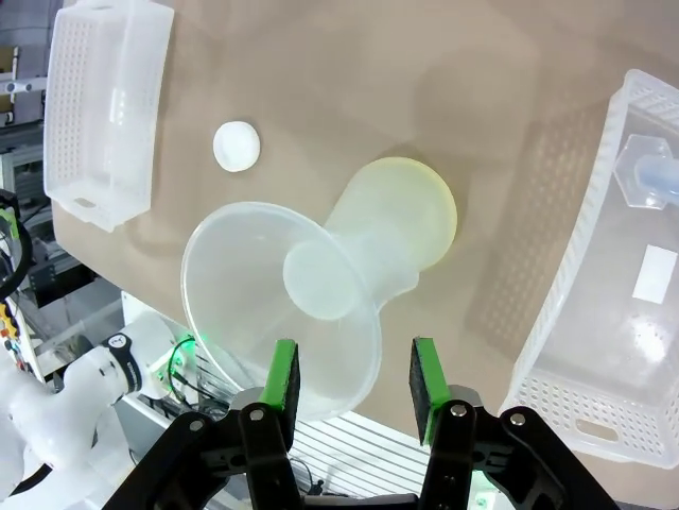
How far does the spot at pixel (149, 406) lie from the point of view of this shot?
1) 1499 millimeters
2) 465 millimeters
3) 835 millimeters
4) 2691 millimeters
3
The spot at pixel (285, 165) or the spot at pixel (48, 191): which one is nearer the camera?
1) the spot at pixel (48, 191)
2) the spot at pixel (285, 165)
2
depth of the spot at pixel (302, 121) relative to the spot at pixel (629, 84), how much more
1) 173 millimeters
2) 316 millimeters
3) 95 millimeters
1
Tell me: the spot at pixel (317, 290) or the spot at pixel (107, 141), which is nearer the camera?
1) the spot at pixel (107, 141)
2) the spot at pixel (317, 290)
2
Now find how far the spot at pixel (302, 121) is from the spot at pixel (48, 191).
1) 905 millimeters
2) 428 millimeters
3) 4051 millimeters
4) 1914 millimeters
2
